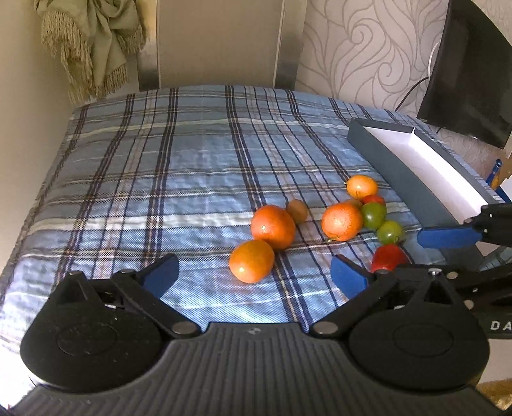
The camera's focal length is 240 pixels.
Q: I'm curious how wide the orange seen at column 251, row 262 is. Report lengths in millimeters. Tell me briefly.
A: roughly 35 millimeters
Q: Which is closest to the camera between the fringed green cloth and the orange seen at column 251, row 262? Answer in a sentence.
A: The nearer one is the orange.
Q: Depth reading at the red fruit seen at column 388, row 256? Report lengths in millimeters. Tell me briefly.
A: About 171 millimeters.
